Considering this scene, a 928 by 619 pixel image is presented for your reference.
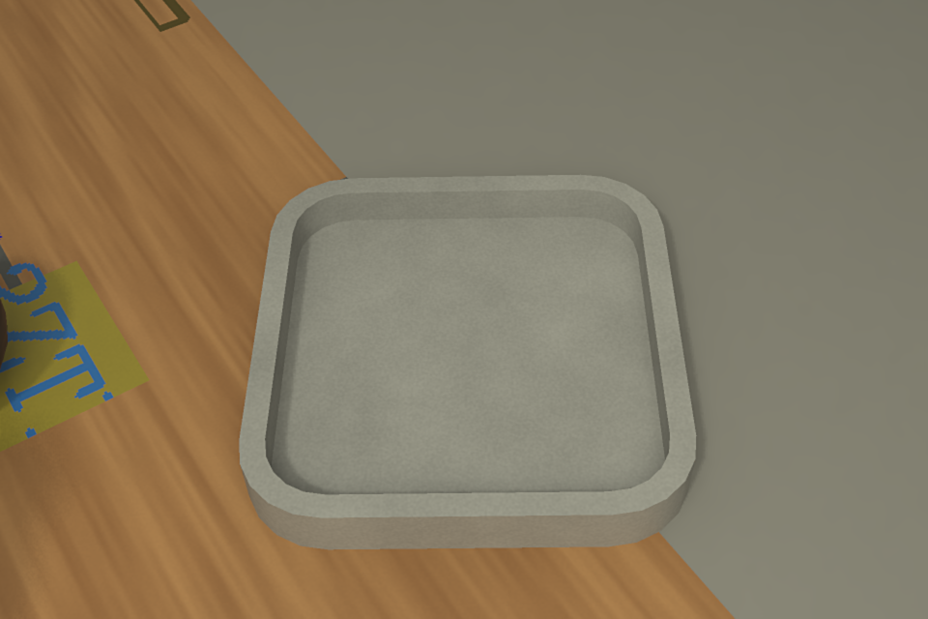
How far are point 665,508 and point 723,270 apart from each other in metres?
0.08

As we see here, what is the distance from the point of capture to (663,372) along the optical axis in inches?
10.33

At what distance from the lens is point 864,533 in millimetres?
250

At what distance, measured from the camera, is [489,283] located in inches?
11.57

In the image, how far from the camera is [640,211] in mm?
296

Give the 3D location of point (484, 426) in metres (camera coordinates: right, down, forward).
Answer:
(0.005, 0.026, 0.266)

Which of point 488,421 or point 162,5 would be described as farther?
point 162,5

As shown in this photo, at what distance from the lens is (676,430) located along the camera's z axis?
25.2cm

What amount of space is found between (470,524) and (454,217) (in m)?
0.10

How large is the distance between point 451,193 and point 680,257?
0.198 feet

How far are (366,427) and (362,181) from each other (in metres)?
0.07

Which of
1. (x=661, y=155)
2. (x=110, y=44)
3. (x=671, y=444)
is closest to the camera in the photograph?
(x=671, y=444)

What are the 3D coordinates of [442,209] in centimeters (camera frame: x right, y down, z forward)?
(-0.6, -2.6, 30.7)

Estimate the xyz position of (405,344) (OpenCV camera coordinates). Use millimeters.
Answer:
(-14, 8, 282)

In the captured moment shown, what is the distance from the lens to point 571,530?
24.3 centimetres

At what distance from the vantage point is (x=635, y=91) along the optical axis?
0.35m

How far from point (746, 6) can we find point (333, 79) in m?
0.13

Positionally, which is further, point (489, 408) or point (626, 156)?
point (626, 156)

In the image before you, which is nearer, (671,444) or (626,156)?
(671,444)

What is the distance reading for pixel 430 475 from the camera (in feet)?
0.84

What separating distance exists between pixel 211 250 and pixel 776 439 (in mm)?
149

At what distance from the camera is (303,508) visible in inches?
9.50

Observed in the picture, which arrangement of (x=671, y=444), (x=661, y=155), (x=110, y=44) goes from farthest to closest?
1. (x=110, y=44)
2. (x=661, y=155)
3. (x=671, y=444)
